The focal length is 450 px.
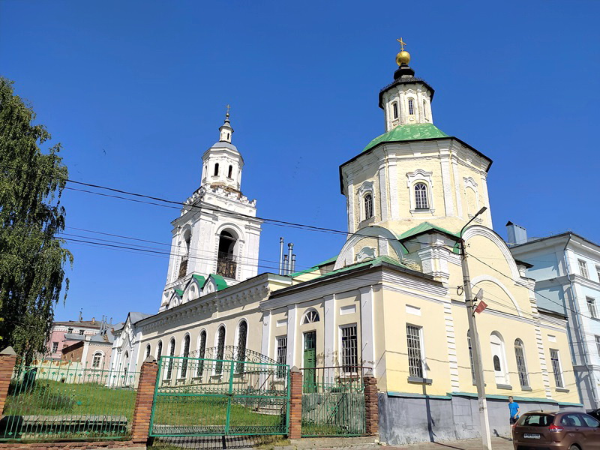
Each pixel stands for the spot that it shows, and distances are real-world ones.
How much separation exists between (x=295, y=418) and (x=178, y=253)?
81.6ft

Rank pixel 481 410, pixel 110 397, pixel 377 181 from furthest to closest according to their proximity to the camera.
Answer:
1. pixel 377 181
2. pixel 481 410
3. pixel 110 397

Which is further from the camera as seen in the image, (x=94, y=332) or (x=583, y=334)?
(x=94, y=332)

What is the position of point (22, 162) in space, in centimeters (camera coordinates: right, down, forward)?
(-1148, -259, 1869)

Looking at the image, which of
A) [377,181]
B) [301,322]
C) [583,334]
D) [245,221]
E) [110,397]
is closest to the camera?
[110,397]

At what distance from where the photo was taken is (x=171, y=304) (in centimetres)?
3400

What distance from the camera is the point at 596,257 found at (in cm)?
3322

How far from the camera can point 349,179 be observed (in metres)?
26.4

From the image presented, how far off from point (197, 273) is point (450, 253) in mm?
19459

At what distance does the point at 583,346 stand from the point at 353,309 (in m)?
20.3

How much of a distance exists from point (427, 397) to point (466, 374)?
271 centimetres

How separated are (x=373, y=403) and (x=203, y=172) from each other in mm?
27189

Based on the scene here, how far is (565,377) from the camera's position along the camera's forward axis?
24.6 m

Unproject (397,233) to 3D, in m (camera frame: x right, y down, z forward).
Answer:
(4.84, 0.43, 22.56)

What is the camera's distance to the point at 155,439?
37.1 ft

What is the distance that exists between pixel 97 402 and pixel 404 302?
11.1 m

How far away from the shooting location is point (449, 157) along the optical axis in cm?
2362

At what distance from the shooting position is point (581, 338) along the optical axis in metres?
29.5

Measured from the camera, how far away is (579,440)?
11984 millimetres

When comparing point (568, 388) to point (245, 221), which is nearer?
point (568, 388)

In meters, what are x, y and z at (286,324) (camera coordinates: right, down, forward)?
(-0.65, 4.66, 21.20)

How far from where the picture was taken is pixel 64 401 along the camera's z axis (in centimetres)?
1049

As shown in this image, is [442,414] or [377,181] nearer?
[442,414]
